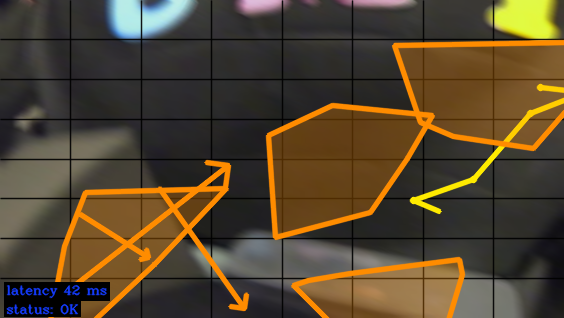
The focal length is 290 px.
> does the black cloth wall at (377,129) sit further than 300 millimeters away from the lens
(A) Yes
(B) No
(A) Yes
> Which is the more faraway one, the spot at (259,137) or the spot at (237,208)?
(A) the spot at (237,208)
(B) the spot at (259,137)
(A) the spot at (237,208)
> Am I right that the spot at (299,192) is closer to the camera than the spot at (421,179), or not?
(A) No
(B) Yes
(A) No
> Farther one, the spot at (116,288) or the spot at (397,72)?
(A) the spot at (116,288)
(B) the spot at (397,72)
(B) the spot at (397,72)
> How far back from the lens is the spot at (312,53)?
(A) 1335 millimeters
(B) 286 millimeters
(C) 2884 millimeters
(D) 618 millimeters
(D) 618 millimeters
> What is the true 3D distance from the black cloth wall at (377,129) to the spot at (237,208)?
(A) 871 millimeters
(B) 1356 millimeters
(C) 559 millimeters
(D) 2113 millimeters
(C) 559 millimeters
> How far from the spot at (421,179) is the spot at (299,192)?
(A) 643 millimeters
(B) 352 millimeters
(B) 352 millimeters
